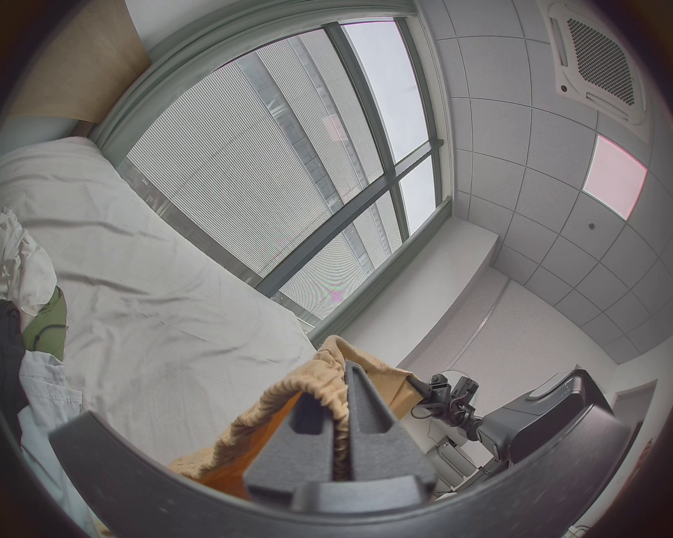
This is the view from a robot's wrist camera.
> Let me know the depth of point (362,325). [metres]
2.13 m from the camera.
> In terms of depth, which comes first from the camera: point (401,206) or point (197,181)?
Closer: point (197,181)
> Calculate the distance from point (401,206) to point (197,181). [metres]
My estimate is 1.95 m.
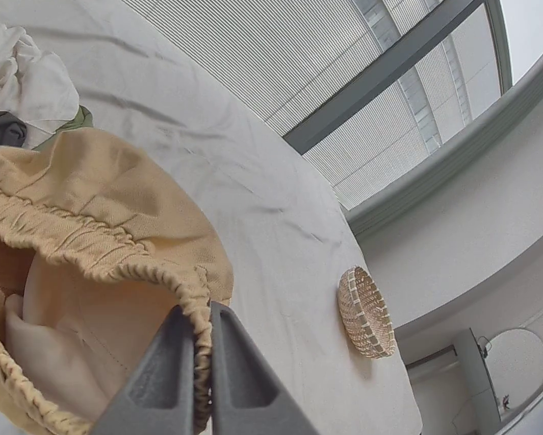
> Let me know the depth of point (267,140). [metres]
1.13 m from the camera.
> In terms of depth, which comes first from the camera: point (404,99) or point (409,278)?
Closer: point (404,99)
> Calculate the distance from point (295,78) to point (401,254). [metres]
My estimate is 1.54 m.
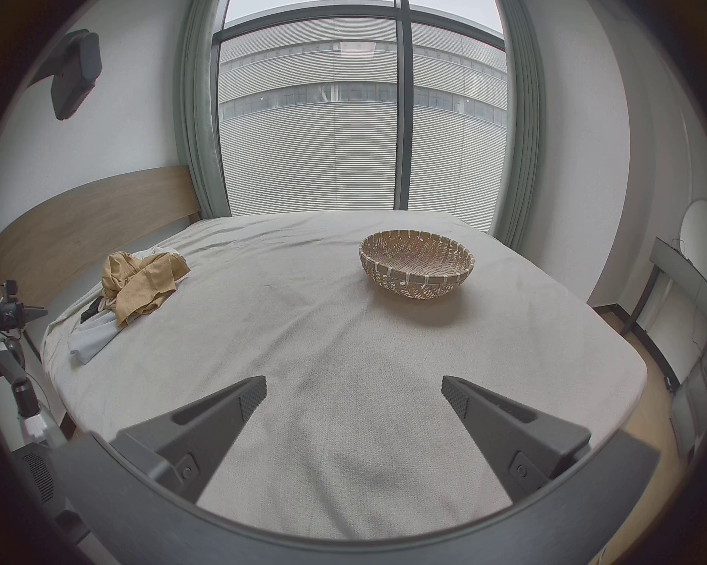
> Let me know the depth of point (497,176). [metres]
1.17 m from the camera.
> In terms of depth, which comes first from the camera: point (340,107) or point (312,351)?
Closer: point (312,351)
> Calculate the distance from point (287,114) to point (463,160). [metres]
My estimate is 1.34 m.
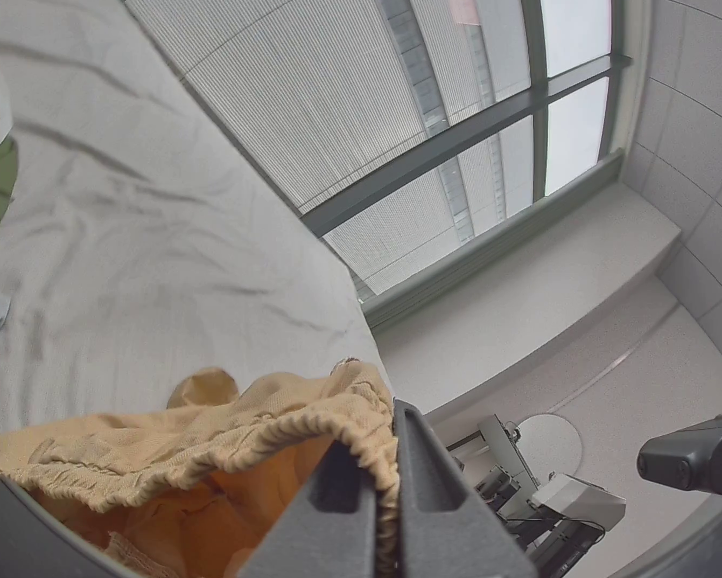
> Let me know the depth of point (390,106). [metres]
1.20 m from the camera.
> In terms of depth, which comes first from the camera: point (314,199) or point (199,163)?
Closer: point (199,163)
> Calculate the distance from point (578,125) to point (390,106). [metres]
My estimate is 1.54 m.
